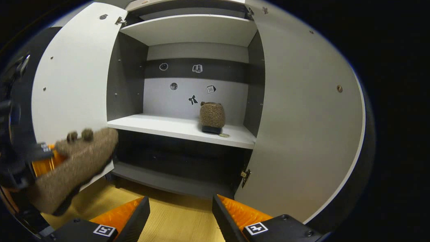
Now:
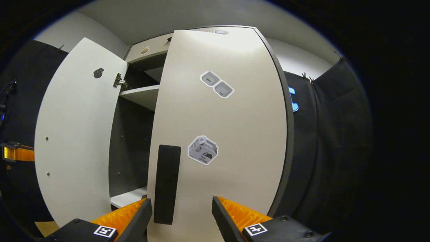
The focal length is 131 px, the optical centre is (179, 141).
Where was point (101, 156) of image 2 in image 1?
[100, 77]
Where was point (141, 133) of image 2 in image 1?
[136, 63]
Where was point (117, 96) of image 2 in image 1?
[117, 31]
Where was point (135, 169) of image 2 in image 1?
[132, 95]
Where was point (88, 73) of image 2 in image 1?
[93, 15]
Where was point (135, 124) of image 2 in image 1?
[131, 54]
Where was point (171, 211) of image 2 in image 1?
moved
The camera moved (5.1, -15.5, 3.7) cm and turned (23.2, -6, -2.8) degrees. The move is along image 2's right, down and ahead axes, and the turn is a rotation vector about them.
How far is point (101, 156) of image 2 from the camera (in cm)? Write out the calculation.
Match in image 1: (100, 77)
Lens distortion: too large to triangulate
Depth by eye ≈ 37.5 cm
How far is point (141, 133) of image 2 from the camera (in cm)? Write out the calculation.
Match in image 1: (136, 63)
Lens distortion: too large to triangulate
Depth by eye ≈ 58.6 cm
